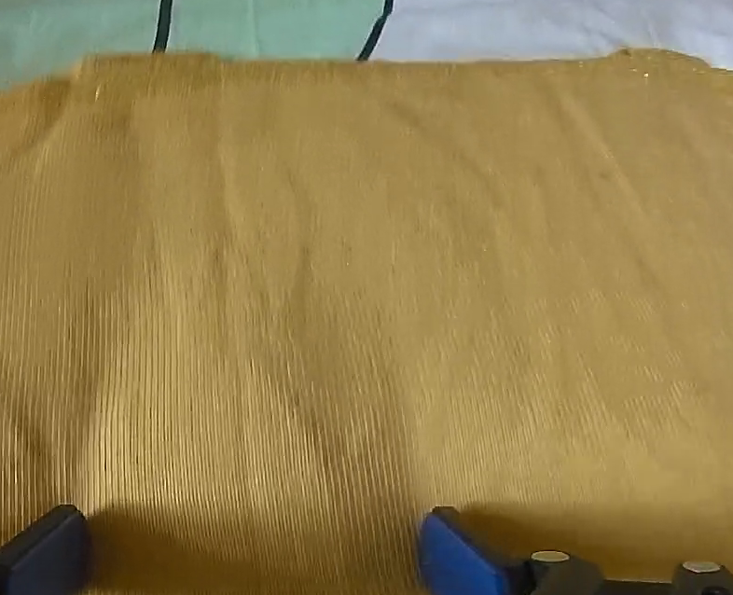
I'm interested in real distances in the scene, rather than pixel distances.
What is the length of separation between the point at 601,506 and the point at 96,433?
0.400 feet

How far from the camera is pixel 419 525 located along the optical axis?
147 millimetres

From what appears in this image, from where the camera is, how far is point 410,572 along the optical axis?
0.141 m

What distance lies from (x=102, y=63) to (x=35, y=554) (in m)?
0.207

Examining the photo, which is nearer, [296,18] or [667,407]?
[667,407]

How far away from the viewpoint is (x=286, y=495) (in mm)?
149

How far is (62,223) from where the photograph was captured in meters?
0.195

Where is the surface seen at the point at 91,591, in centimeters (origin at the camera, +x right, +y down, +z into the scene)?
(-5.6, 6.1, 12.7)

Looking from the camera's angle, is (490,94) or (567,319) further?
(490,94)

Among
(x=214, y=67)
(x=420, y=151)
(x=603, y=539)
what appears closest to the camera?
(x=603, y=539)

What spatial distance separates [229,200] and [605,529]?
0.461ft

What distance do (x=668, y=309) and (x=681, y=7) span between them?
25.9cm

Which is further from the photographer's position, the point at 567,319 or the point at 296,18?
the point at 296,18

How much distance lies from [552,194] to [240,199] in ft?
0.329

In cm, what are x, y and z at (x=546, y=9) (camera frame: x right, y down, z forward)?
(9.3, -14.4, 32.0)

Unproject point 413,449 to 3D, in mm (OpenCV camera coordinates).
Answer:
(11, 35, 160)

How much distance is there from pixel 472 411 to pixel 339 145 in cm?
10.3

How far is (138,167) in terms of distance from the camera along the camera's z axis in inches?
8.40

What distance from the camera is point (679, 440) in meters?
0.170

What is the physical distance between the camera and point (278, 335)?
17.6 cm

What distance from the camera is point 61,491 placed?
5.53 inches

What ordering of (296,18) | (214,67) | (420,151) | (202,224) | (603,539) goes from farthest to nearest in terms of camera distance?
(296,18), (214,67), (420,151), (202,224), (603,539)

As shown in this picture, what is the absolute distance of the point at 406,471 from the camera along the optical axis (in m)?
0.156
